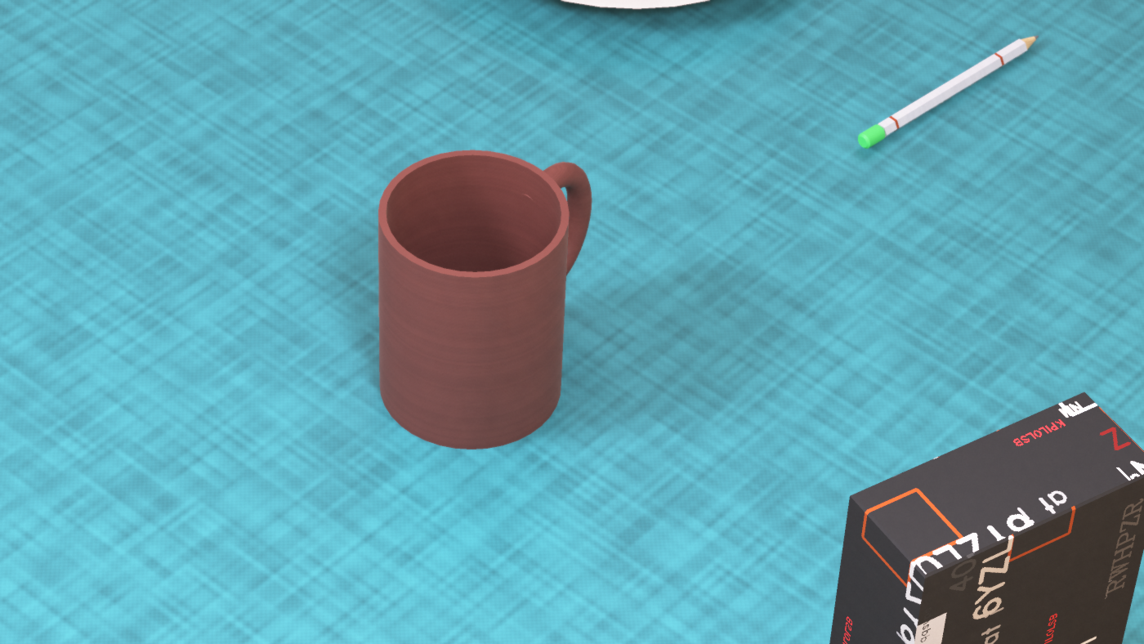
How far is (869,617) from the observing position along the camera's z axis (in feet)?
3.477

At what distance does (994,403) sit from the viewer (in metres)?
1.324

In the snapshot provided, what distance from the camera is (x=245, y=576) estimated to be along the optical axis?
4.076 feet

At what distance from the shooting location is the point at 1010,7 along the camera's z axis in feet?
4.962

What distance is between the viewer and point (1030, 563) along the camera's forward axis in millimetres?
1048

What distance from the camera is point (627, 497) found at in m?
1.279

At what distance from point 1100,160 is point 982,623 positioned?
42.8 cm

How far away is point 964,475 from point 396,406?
317 mm

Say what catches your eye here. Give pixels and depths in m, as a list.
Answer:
- mug (481, 325): 1.249 m

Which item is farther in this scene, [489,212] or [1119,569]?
[489,212]

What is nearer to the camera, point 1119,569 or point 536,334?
point 1119,569

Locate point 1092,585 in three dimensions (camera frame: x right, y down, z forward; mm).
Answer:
(172, 87, 1079)

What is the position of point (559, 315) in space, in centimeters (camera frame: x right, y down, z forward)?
(-0.5, -0.3, 127.7)

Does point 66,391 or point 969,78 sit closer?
point 66,391

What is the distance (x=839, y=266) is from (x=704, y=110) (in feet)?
0.371

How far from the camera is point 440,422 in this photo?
128.7 centimetres

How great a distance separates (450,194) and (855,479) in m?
0.196

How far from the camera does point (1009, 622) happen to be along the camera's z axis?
1064 mm
